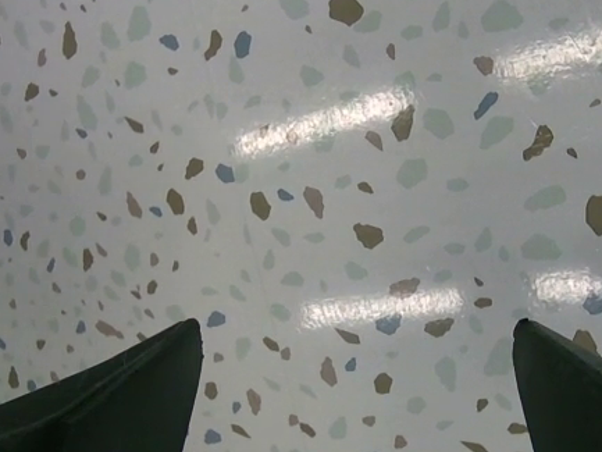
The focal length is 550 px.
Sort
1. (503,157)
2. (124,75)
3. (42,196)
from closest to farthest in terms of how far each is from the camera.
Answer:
(503,157), (124,75), (42,196)

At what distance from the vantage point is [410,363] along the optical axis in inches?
13.01

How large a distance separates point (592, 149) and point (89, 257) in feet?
1.228

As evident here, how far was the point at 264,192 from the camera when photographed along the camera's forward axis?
360mm

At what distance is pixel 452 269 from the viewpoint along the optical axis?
0.306 m

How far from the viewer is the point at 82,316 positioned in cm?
47.6

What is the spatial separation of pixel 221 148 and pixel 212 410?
0.662ft

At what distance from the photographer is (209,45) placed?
0.359 m

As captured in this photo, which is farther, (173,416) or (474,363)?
(474,363)

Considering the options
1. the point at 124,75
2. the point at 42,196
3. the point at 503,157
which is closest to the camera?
the point at 503,157

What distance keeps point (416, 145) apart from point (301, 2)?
0.106 metres

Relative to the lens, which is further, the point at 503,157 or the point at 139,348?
the point at 503,157

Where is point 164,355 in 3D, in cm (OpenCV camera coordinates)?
(-3.0, 2.9, 12.4)

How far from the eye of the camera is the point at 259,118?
13.85 inches

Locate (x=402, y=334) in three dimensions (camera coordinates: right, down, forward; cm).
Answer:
(6.2, 6.7, 32.9)

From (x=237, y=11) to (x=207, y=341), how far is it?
227 mm

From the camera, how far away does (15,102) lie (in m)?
0.461

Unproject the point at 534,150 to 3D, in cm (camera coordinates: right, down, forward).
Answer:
(12.0, -3.9, 27.2)

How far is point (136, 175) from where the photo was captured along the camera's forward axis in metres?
0.412

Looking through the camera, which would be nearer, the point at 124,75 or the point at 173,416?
the point at 173,416

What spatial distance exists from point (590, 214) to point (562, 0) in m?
0.104

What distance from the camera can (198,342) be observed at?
0.150 m

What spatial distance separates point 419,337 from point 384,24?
0.180m
